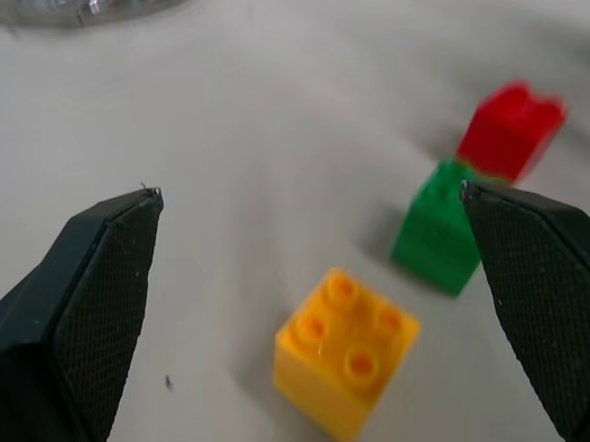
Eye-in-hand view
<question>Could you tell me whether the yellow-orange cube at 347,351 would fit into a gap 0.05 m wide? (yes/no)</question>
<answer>yes</answer>
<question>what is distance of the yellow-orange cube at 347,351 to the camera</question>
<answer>11.4 cm</answer>
